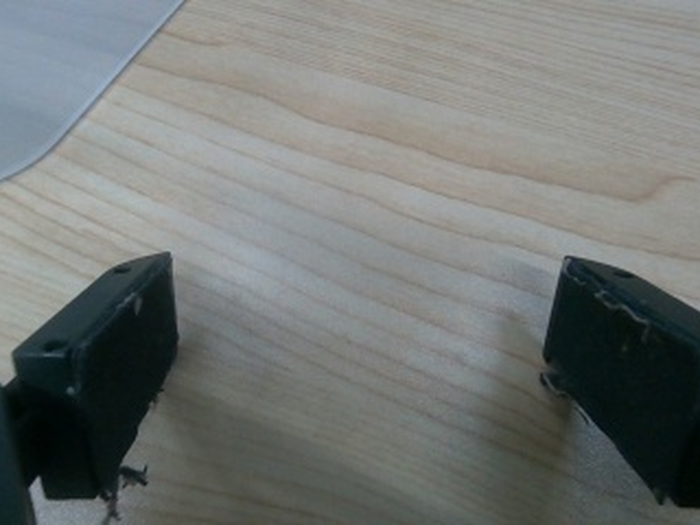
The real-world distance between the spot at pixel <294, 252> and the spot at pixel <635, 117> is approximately 11.8 centimetres.
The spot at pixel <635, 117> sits 15.8 centimetres from the camera.
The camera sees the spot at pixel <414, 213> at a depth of 13.8 centimetres.
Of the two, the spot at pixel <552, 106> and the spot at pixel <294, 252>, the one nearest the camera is the spot at pixel <294, 252>.
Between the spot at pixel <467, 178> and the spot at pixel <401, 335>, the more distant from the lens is the spot at pixel <467, 178>.
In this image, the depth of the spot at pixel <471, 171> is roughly 14.6 centimetres.
